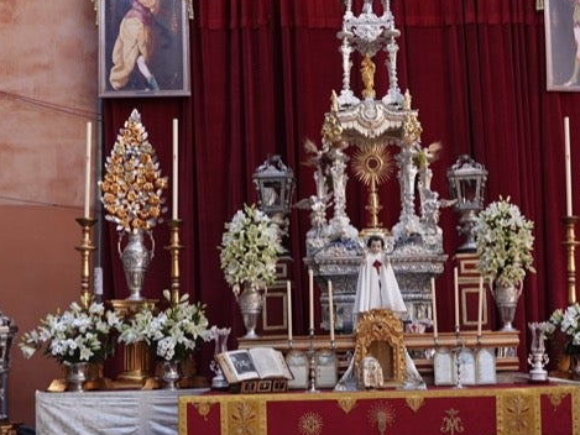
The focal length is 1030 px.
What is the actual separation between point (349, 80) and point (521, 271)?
2.54 metres

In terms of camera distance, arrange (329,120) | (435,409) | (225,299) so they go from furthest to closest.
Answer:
(225,299) > (329,120) > (435,409)

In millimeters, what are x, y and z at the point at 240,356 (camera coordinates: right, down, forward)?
(-336, 957, 7127)

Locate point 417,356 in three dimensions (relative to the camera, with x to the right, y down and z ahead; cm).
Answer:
(95, 104, 762)

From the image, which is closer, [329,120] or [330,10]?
[329,120]

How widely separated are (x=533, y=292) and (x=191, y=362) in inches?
141

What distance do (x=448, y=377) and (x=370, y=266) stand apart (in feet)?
3.24

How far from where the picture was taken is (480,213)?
26.5 feet

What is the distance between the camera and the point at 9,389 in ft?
34.2

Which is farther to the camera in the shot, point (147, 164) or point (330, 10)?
point (330, 10)

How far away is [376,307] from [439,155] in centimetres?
313

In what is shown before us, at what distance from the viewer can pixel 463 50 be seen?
10.3 m

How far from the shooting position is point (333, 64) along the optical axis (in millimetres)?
10335

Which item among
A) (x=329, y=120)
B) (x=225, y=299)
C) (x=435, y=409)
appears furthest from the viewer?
(x=225, y=299)

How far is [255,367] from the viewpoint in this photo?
278 inches

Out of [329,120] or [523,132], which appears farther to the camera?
[523,132]

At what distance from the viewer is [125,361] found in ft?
25.8

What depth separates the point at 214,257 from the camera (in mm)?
10115

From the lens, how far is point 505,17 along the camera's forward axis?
10.3 meters

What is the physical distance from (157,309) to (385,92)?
3001mm

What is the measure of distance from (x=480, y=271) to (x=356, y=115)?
1.56 meters

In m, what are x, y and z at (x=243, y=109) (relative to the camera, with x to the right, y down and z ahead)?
(-0.45, -1.07, 10.38)

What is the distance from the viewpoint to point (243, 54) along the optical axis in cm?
1045
